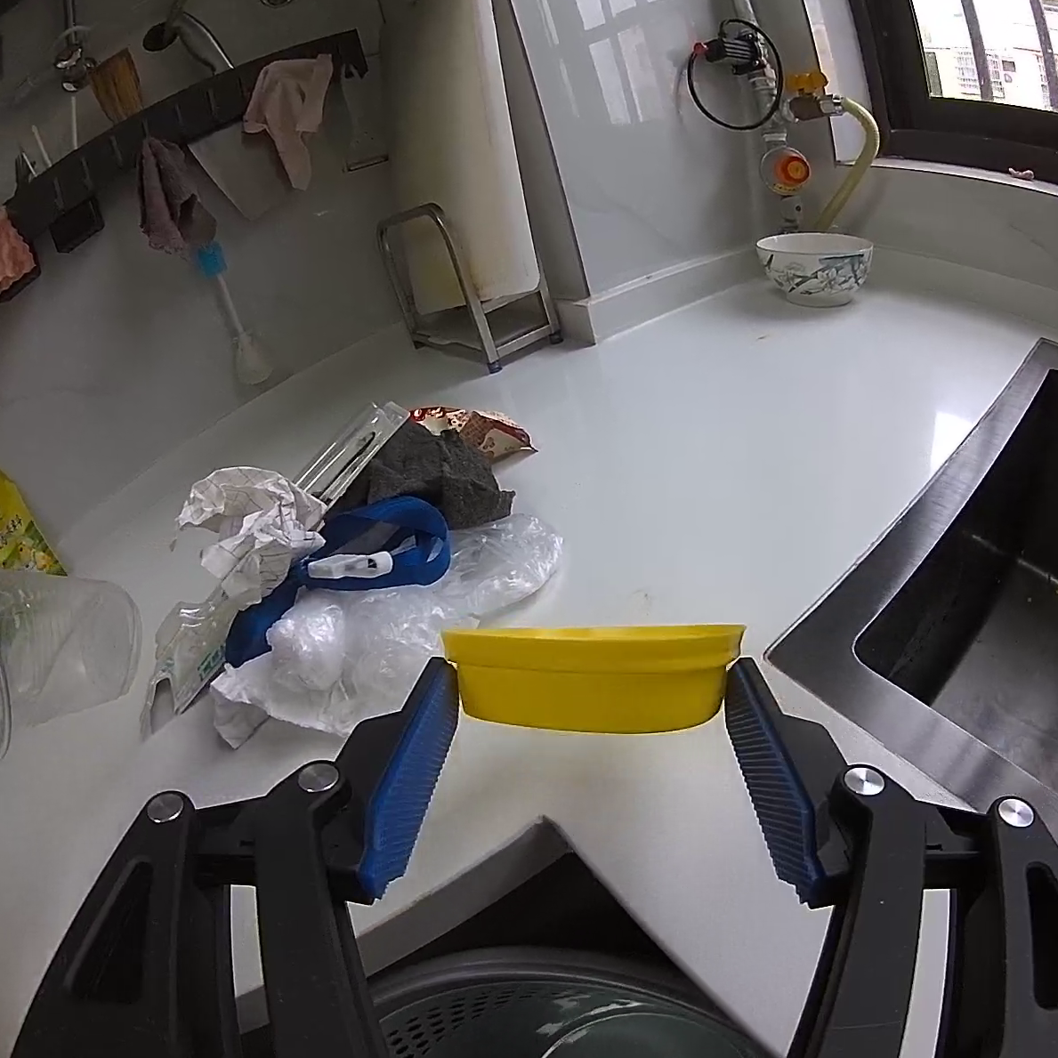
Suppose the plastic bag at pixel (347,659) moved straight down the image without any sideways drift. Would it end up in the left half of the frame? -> yes
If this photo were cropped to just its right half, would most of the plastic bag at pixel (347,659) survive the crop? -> no
